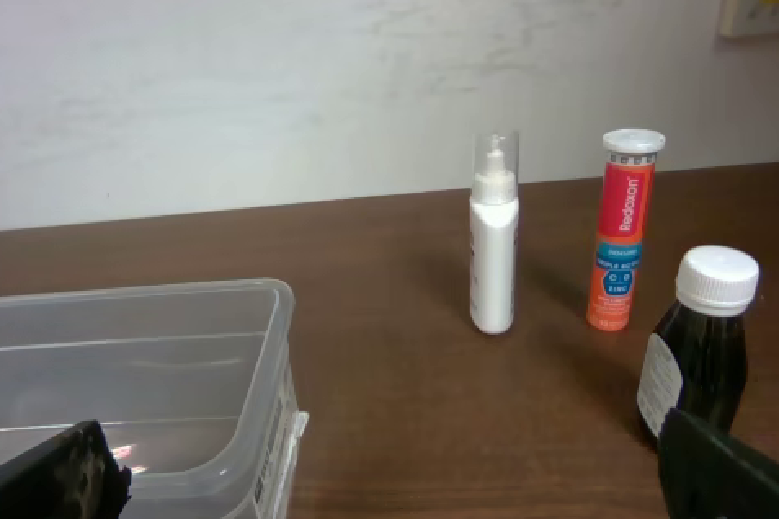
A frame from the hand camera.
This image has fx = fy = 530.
How far is the bottle @ (x=696, y=364) beyond where the jaws currently end, along the gripper axis? Roughly is fine. -> 13 centimeters.
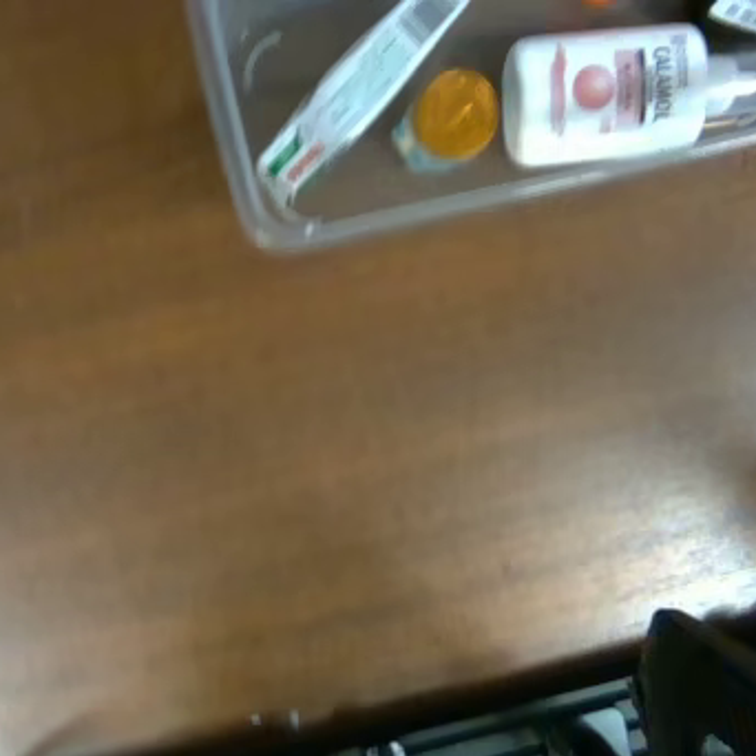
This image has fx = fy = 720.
How far is the bottle @ (x=615, y=91) beyond where the jaws currently end, along the gripper axis? Roughly is fine. -> 31 centimeters.
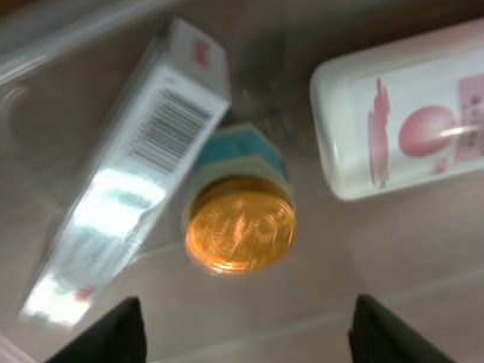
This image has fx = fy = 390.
How far is the bottle @ (x=455, y=102) beyond where the jaws currently end, along the gripper axis? Roughly is fine. -> 6 centimeters.
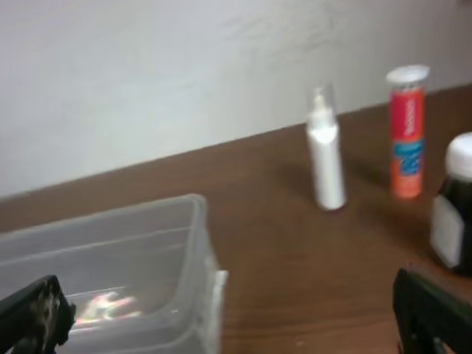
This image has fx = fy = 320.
How far is the bottle @ (x=468, y=209) beyond where the jaws currently end, along the gripper axis? Roughly is fine. -> 13 centimeters.
